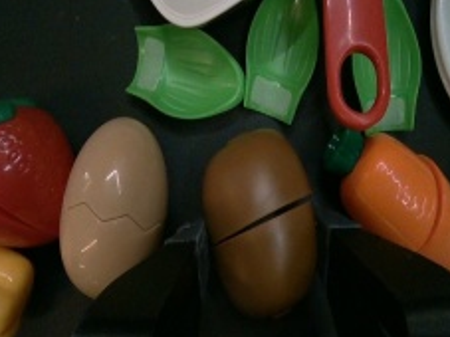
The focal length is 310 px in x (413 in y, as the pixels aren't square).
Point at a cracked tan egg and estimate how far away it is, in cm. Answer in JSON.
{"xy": [115, 197], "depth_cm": 12.3}
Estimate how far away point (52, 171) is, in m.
0.131
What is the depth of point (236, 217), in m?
0.123
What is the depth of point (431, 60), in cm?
16.2
